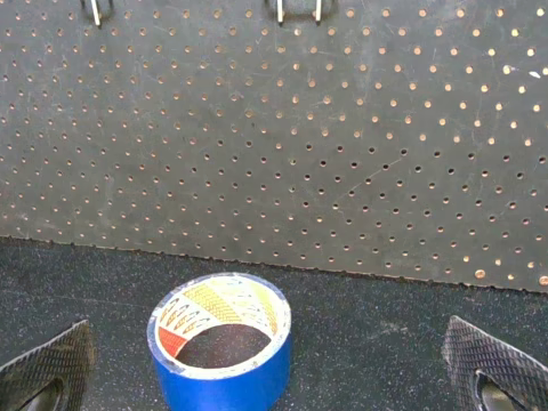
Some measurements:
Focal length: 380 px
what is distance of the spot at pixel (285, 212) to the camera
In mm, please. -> roughly 337 millimetres
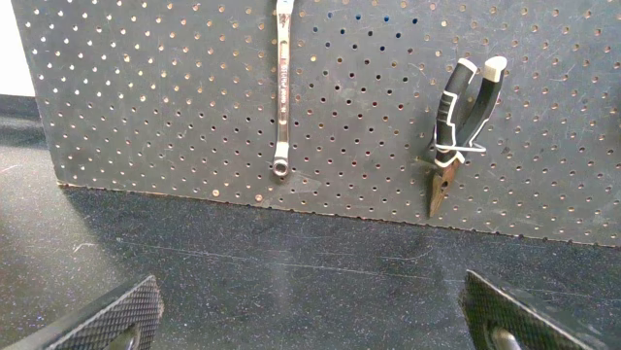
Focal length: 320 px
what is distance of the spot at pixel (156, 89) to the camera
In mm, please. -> roughly 337 millimetres
